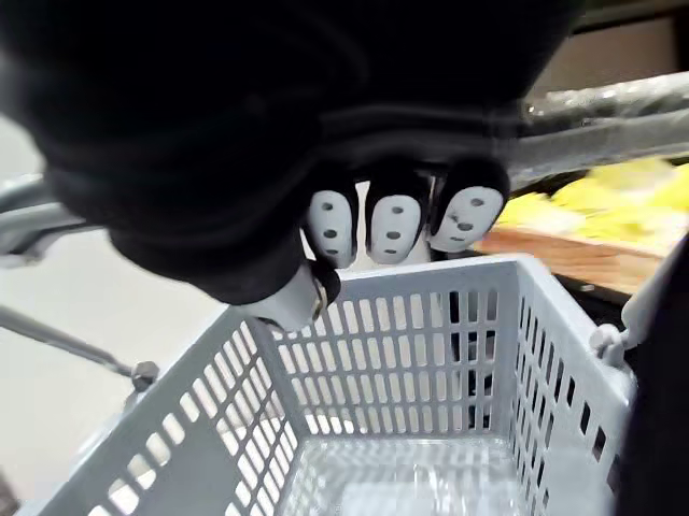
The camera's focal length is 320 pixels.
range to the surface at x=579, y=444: 147 mm
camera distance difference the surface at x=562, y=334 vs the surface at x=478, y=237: 59 mm
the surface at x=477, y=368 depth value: 299 mm
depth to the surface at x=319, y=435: 358 mm
